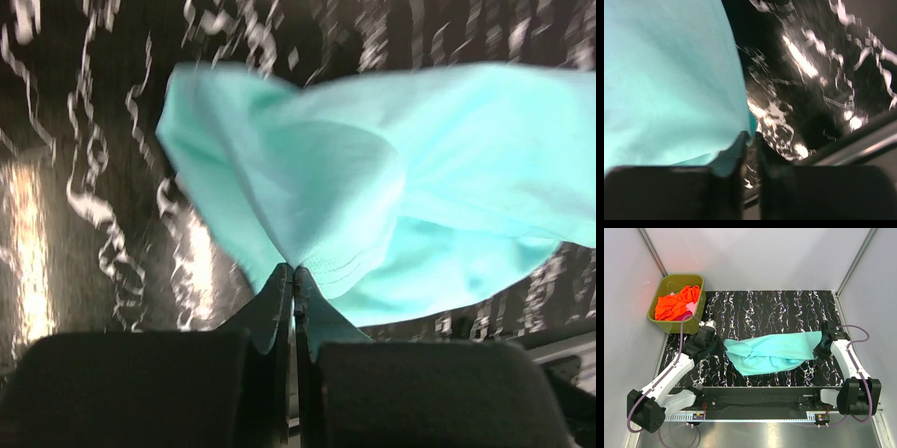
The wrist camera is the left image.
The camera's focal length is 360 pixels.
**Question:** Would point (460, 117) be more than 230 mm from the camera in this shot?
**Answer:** yes

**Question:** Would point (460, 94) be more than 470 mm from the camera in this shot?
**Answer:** no

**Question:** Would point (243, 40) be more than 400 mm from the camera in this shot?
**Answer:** no

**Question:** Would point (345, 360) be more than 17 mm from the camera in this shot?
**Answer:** yes

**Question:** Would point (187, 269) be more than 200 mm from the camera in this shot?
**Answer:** yes

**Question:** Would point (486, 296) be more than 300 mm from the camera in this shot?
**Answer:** yes

